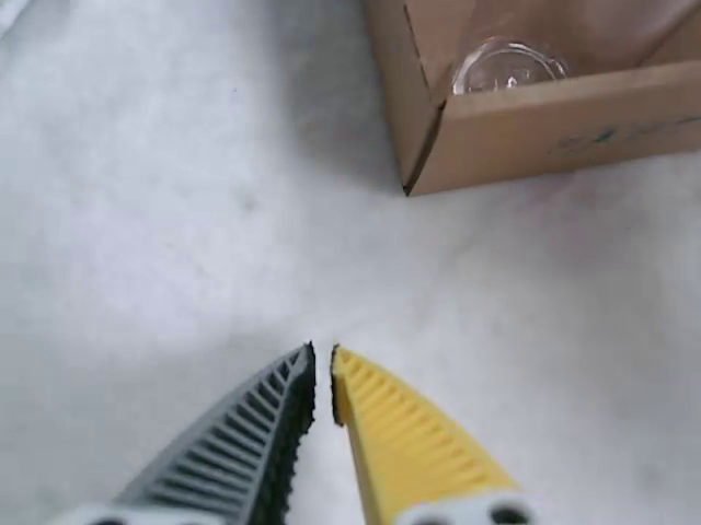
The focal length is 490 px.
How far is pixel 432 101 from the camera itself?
104 millimetres

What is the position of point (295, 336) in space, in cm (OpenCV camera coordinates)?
(-1.6, 2.1, 14.7)

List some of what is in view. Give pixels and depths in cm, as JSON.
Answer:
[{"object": "bottle", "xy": [507, 63], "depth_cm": 16.3}]

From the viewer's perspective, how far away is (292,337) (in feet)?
0.482

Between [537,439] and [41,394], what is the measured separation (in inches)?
5.62

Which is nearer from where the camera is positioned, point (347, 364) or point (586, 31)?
point (347, 364)

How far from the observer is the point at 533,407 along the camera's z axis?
0.483ft

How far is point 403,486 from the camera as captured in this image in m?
0.084

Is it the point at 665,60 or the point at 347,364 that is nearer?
the point at 347,364

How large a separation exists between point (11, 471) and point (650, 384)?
0.610 feet

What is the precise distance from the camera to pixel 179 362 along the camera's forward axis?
0.471 ft

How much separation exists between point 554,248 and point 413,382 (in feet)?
0.202

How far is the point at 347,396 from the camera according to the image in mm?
111

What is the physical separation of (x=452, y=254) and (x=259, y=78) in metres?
0.085

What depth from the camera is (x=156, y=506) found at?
0.077 m

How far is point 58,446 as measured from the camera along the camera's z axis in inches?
5.42

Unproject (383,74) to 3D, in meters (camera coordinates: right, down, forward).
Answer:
(0.010, -0.058, 0.152)
